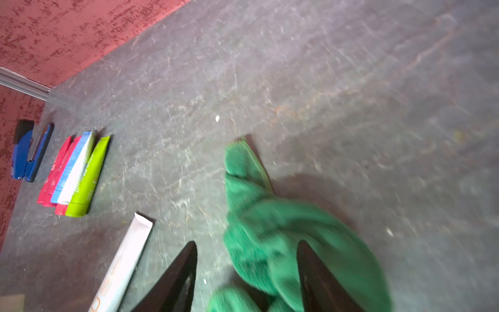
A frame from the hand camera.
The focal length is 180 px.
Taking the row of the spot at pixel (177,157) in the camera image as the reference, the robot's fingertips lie below it.
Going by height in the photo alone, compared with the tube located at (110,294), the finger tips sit higher.
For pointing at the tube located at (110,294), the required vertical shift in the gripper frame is down.
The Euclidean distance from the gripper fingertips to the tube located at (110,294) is 29.6 cm.
